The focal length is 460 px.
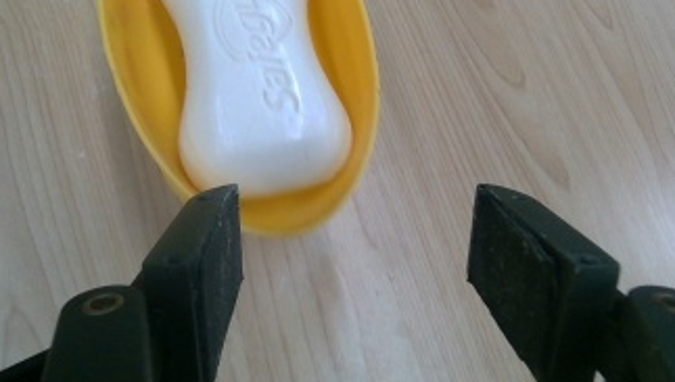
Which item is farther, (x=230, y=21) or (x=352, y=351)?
(x=352, y=351)

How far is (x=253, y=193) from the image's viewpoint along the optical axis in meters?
0.139

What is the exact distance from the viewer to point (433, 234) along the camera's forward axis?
0.186 m

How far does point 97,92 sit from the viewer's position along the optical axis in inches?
6.80

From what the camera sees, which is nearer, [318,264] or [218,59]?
[218,59]

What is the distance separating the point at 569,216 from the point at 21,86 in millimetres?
229

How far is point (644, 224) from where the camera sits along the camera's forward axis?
208 millimetres

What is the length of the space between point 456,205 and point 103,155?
0.463 ft

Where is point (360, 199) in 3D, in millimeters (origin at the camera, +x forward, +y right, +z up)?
(184, 9, -3)

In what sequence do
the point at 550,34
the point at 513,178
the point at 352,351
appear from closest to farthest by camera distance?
the point at 352,351 < the point at 513,178 < the point at 550,34

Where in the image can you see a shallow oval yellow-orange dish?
[354,61]

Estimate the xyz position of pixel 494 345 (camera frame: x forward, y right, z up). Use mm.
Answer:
(180, 62, -61)

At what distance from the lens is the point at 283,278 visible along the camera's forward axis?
170 mm

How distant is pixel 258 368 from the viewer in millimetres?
160

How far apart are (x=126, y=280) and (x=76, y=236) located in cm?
2.4

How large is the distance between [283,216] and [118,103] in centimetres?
8.6

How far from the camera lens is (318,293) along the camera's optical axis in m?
0.171

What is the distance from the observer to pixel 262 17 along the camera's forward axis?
0.467 feet
